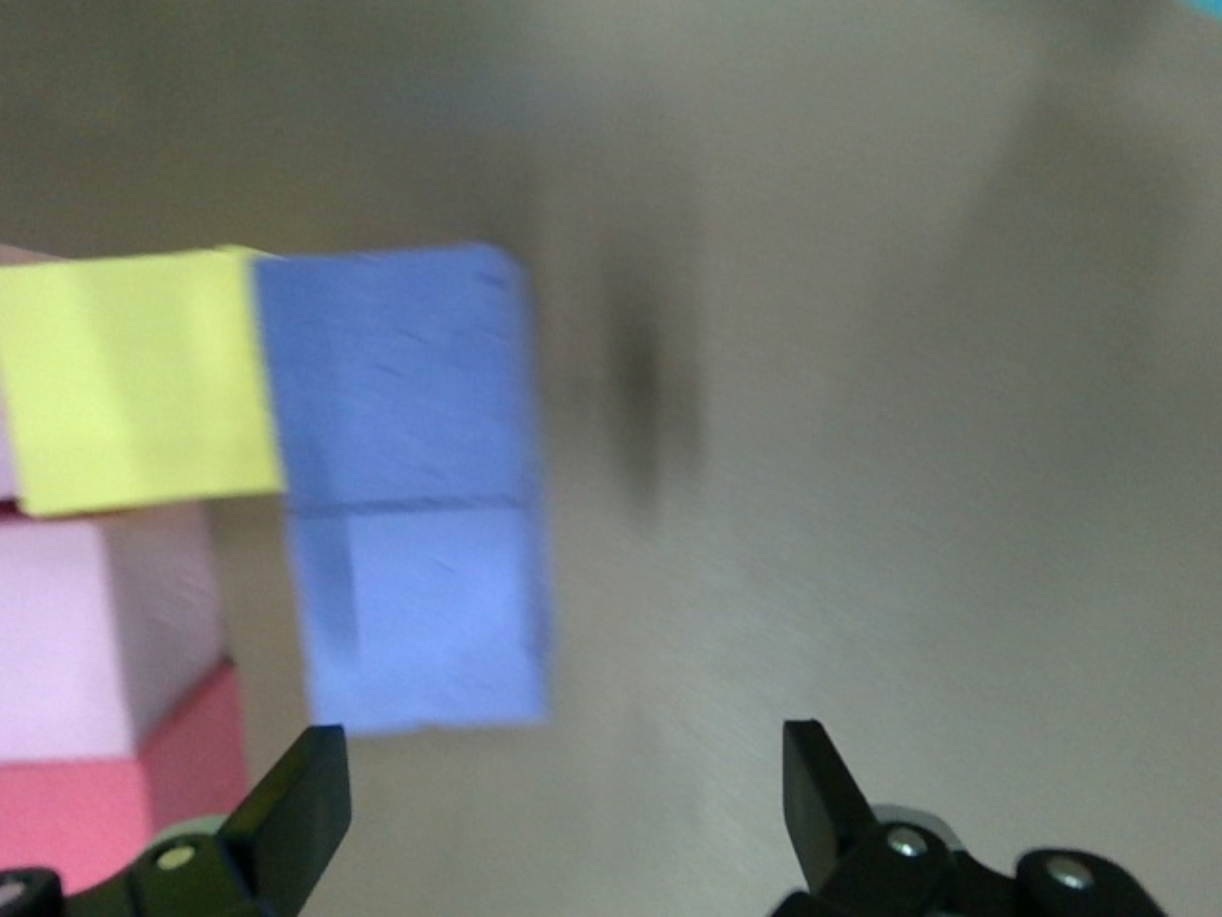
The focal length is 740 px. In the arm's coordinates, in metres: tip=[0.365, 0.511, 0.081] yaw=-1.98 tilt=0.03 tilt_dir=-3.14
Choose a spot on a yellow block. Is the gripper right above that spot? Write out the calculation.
Yellow block: pixel (128, 354)
Spot straight below the gripper: (577, 604)
Offset right in the picture ≈ -0.102 m
Offset up in the picture ≈ 0.084 m
Picture right, in the arm's axes = (cos(yaw), sin(yaw)) = (cos(-1.98), sin(-1.98)) = (-0.398, -0.917)
Picture up, in the arm's axes = (-sin(yaw), cos(yaw)) = (0.917, -0.398)
Move = offset right · picture right + offset up · picture up = -0.102 · (-0.398, -0.917) + 0.084 · (0.917, -0.398) = (0.118, 0.060) m
New position = tip + move = (0.365, 0.511) + (0.118, 0.060) = (0.483, 0.571) m
Distance to move = √(0.118² + 0.060²) = 0.132 m
Lined up (within 0.02 m)? 0.132 ≥ 0.02, so no
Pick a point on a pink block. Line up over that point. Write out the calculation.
Pink block: pixel (107, 597)
Spot straight below the gripper: (577, 604)
Offset right in the picture ≈ -0.115 m
Offset up in the picture ≈ 0.024 m
Picture right, in the arm's axes = (cos(yaw), sin(yaw)) = (cos(-1.98), sin(-1.98)) = (-0.398, -0.917)
Picture up, in the arm's axes = (-sin(yaw), cos(yaw)) = (0.917, -0.398)
Move = offset right · picture right + offset up · picture up = -0.115 · (-0.398, -0.917) + 0.024 · (0.917, -0.398) = (0.068, 0.096) m
New position = tip + move = (0.365, 0.511) + (0.068, 0.096) = (0.433, 0.607) m
Distance to move = √(0.068² + 0.096²) = 0.118 m
Lined up to begin with (within 0.02 m)? 0.118 ≥ 0.02, so no
